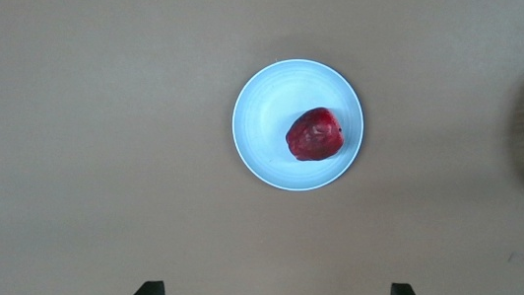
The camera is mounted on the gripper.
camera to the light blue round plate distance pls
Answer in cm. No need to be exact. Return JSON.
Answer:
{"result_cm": 59}
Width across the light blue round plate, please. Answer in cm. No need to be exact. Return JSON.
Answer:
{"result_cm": 20}
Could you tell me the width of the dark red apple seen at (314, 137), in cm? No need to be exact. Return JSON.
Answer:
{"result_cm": 8}
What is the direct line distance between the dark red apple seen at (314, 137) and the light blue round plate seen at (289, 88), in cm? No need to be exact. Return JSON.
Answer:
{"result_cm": 10}
